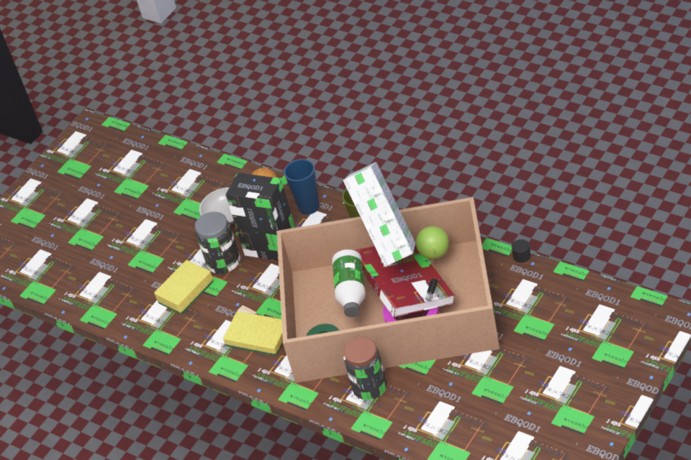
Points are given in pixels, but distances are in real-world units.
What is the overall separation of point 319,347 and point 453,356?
0.862 feet

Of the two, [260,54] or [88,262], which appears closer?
[88,262]

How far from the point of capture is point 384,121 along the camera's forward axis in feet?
15.818

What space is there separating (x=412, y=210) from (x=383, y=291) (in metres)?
0.203

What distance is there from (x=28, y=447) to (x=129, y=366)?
0.334m

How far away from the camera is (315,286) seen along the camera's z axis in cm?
339.6

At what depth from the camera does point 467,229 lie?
3382 mm

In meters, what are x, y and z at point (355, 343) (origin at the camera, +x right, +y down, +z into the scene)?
(0.020, 0.212, 3.121)

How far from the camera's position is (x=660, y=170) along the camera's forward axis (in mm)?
4492

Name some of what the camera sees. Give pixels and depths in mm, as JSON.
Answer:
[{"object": "box", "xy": [380, 213], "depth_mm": 3103}, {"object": "book", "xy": [404, 282], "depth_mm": 3251}]

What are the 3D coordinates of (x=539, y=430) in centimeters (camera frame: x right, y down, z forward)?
(35.5, 36.7, 305.4)

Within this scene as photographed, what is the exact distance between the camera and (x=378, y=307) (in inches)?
130.98

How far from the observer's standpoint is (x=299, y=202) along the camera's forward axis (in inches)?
138.64

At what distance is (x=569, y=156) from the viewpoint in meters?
4.590

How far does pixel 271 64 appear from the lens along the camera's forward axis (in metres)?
5.089

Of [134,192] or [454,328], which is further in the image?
[134,192]

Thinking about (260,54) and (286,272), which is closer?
(286,272)

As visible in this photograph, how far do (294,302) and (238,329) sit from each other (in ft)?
0.439
